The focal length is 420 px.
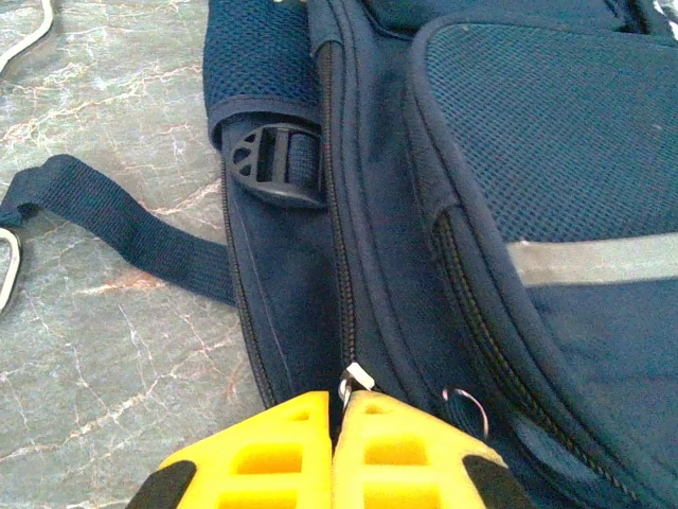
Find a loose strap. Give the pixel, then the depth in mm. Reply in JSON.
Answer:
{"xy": [128, 227], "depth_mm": 170}

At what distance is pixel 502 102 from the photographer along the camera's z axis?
0.406ft

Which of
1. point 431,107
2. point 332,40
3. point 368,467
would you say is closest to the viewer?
point 368,467

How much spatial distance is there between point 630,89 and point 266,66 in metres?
0.13

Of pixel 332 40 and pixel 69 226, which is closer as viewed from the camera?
pixel 332 40

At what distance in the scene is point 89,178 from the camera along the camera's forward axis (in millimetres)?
167

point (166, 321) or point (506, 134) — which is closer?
point (506, 134)

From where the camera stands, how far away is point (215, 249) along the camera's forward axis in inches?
7.07

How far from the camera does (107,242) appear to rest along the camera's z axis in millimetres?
165

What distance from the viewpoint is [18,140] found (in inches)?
7.47

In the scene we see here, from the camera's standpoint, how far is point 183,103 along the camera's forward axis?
0.698 feet

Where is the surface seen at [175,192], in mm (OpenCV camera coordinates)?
(-74, -29, 194)

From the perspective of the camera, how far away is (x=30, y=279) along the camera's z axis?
6.66 inches

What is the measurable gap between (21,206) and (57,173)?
0.097ft

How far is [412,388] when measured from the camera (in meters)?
0.10

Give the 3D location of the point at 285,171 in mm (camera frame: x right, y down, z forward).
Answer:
(-16, -27, 136)

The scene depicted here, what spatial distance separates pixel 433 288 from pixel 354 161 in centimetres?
4.0

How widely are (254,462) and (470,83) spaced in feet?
0.38
